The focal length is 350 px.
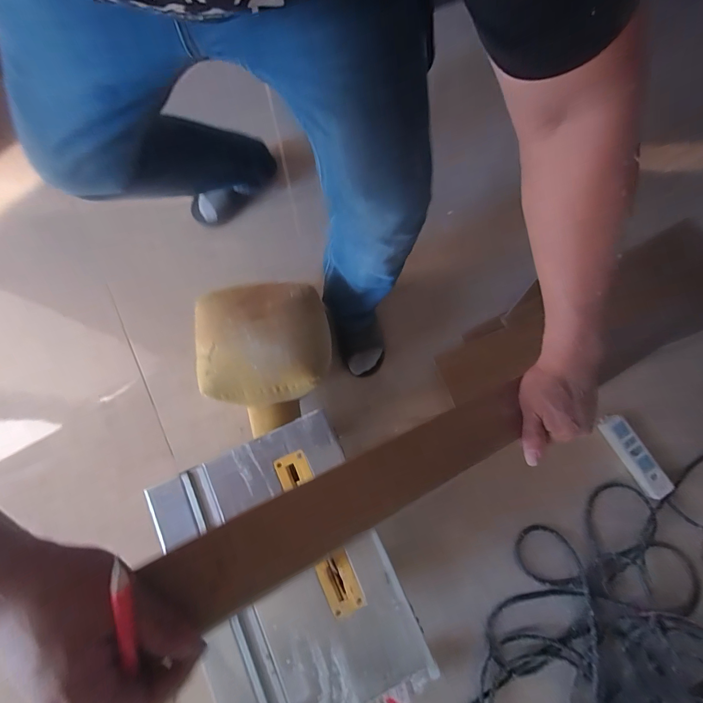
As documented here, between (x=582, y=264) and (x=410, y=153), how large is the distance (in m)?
0.22

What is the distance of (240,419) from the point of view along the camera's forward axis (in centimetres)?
84.5

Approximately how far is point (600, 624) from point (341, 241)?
0.99 metres

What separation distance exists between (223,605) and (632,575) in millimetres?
950

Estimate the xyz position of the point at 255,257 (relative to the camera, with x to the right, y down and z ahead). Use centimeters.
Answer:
(-25.0, -24.3, 91.0)

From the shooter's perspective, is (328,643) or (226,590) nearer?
(226,590)

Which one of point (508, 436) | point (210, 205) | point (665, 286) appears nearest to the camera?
point (508, 436)

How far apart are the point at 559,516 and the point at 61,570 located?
948mm

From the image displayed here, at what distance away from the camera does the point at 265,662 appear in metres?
0.49

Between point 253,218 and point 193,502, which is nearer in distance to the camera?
point 193,502

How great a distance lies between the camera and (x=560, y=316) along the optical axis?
372 millimetres

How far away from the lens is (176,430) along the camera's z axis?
84.4 centimetres

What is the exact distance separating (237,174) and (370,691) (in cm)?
103.2

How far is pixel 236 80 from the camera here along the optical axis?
2.715 feet

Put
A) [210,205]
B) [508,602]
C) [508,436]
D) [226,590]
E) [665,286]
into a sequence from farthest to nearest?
[665,286]
[210,205]
[508,602]
[508,436]
[226,590]

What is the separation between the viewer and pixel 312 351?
0.66 m

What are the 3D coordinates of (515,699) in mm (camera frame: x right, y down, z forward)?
(348, 738, 743)

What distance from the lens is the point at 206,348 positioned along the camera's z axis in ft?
2.10

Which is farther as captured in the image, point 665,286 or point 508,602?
point 665,286

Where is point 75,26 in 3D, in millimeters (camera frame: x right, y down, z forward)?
(-328, -386, 416)

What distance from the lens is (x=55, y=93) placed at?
18.32 inches

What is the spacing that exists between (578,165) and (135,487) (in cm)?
96.5

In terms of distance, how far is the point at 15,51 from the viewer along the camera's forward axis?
1.445ft
